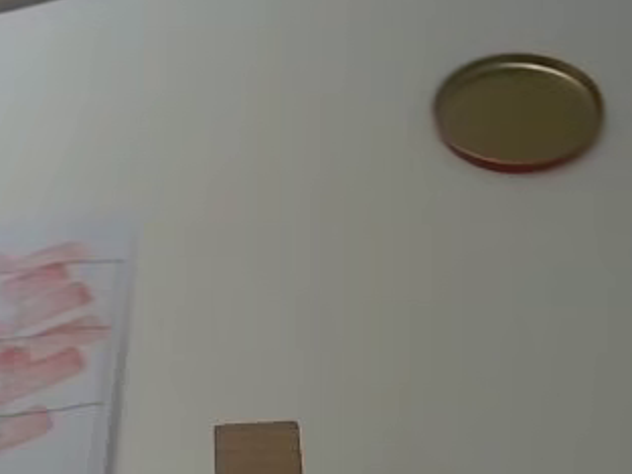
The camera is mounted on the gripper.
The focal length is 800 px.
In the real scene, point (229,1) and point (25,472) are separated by 25.2 centimeters, point to point.
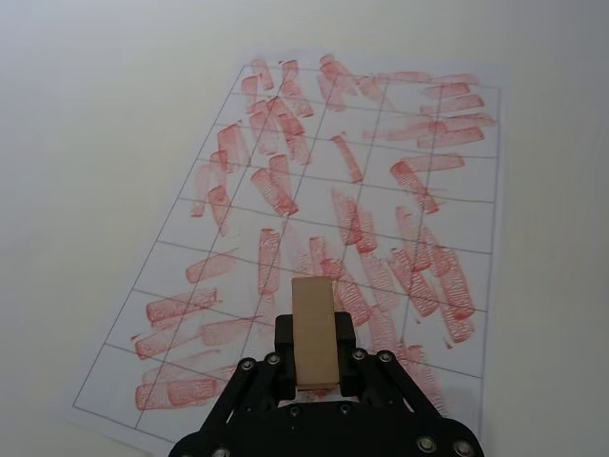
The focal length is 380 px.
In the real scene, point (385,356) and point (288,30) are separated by 27.7 centimeters, point to point.
